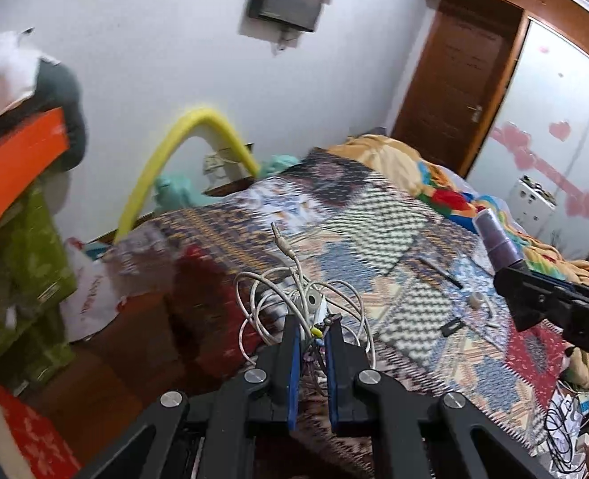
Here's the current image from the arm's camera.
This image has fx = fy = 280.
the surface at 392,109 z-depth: 2.673 m
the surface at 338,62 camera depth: 1.544 m
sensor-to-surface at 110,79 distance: 0.638 m
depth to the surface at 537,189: 1.364 m
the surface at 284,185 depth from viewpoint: 0.704 m
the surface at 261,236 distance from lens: 0.518 m
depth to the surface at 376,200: 0.722 m
